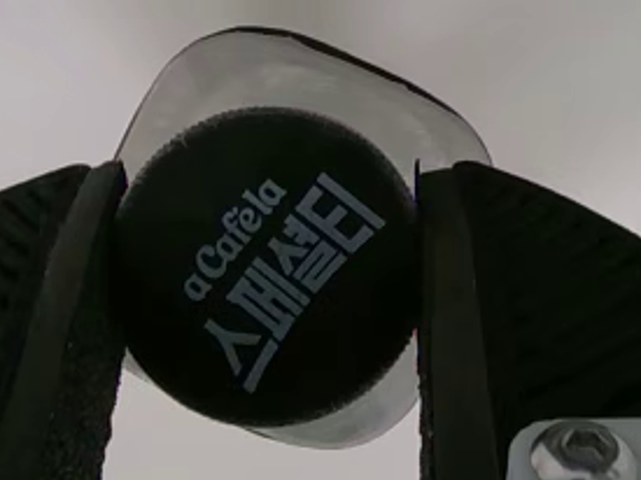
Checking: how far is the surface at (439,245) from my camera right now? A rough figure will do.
That's 10 cm.
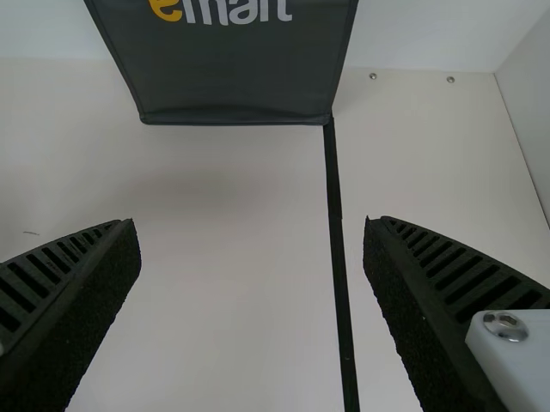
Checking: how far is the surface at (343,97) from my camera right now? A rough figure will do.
That's 57 cm.
